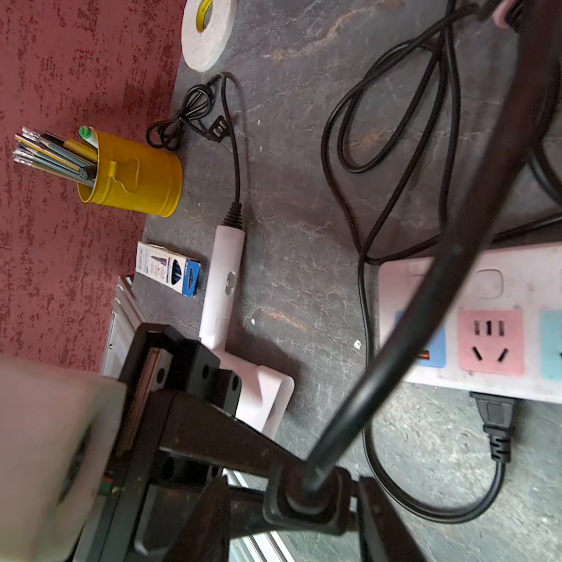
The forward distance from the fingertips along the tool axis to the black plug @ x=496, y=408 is 3.8 inches.
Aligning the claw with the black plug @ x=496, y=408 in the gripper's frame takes 4.7 inches right and 2.2 inches down.
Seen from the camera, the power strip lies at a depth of 7.0 inches.
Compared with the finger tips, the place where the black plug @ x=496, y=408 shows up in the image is higher.
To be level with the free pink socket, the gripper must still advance 4.4 inches.
